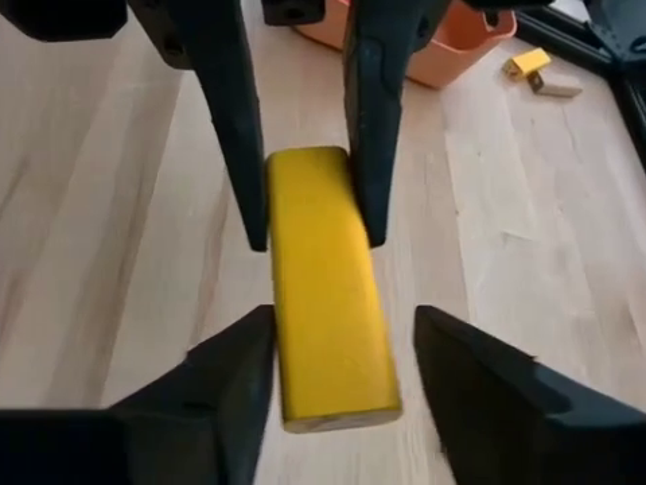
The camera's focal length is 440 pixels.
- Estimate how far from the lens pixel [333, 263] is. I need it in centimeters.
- 9.7cm
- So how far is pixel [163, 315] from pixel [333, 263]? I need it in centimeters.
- 16.7cm
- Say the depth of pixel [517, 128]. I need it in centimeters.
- 46.1cm
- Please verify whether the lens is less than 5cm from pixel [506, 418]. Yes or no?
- no
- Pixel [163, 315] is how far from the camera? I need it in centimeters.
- 23.4cm
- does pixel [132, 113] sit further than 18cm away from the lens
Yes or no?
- yes
